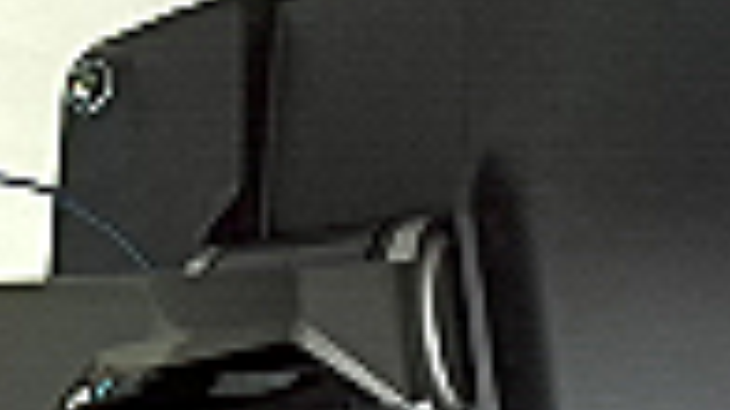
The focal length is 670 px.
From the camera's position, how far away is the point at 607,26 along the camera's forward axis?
0.418 m

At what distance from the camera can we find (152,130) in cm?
59.1

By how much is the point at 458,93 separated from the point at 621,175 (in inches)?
5.34

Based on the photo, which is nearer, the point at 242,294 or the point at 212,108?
the point at 242,294

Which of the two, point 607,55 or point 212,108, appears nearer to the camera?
point 607,55

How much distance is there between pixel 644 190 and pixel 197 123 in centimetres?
35.6

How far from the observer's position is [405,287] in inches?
13.96

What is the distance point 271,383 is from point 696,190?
25.9cm

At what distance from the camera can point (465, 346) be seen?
1.269 feet

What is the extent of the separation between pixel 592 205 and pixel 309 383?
0.197 m

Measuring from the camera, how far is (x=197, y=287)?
25.8 cm

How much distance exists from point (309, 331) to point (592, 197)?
0.198 m

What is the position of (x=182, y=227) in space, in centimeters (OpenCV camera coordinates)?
(-15.0, 1.8, 55.3)

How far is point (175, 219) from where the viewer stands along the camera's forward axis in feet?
1.831

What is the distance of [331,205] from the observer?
1.712ft

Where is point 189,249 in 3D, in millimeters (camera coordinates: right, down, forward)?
(-142, 36, 544)

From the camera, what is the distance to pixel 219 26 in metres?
0.577

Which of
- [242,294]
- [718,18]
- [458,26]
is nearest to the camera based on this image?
[242,294]

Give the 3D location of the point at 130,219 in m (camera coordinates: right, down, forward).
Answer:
(-0.204, 0.013, 0.584)

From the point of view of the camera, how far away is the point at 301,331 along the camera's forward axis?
0.303m

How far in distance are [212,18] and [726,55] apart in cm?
40.2

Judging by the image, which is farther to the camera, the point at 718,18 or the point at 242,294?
the point at 718,18

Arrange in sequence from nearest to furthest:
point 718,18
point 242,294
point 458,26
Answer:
point 242,294 → point 718,18 → point 458,26
